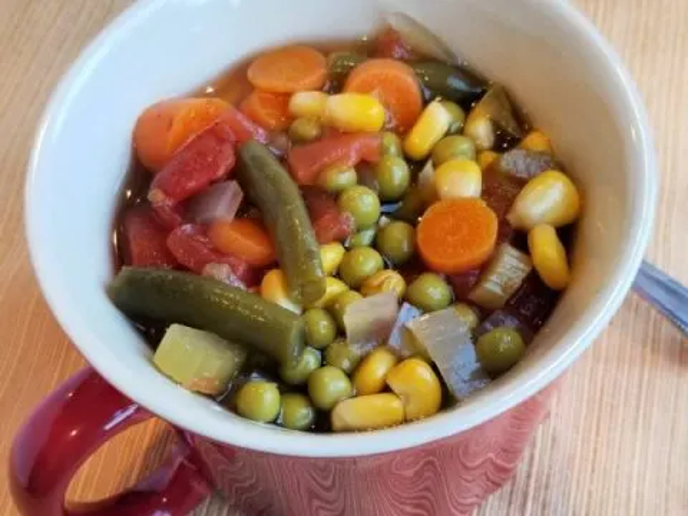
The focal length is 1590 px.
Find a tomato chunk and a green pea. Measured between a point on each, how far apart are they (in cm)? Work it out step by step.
Tomato chunk: pixel (192, 171), depth ≈ 29.8 cm
Green pea: pixel (500, 350), depth ≈ 26.9 cm
Gap in the image plane ≈ 6.4 cm
Depth gap = 29.8 − 26.9 = 2.9 cm
Straight-line distance = √(gap in the image plane² + depth gap²) = √(6.4² + 2.9²) = 7.0 cm
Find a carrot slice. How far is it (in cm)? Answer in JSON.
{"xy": [172, 128], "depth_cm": 30.3}
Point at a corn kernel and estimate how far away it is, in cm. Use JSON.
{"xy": [367, 413], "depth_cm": 26.4}
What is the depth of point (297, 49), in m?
0.321
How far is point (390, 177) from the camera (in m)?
0.298
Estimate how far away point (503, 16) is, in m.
0.301
